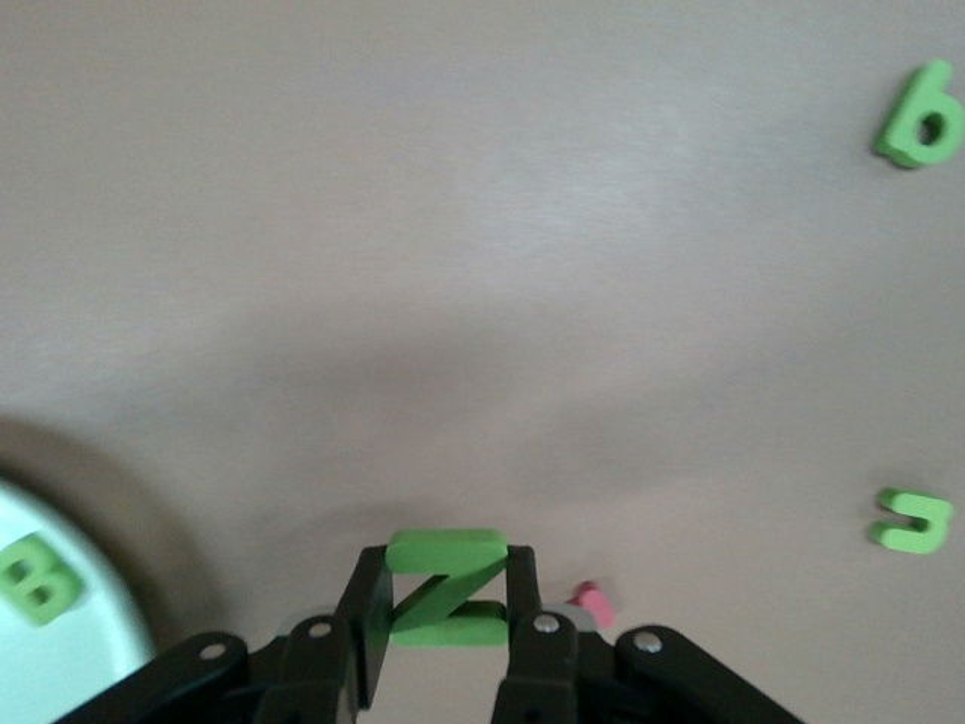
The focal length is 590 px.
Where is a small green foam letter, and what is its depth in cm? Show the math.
Position in the image: (929, 513)
Edges: (903, 550), (918, 492)
Size in pixels = √((918 - 903)² + (550 - 492)²) = 60 px
Physical size ≈ 2.4 cm
Distance from the camera = focal length · physical size / size in pixels = 590 · 2.4 / 60 = 23.6 cm
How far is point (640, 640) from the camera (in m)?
0.109
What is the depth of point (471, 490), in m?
0.224
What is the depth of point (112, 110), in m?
0.199
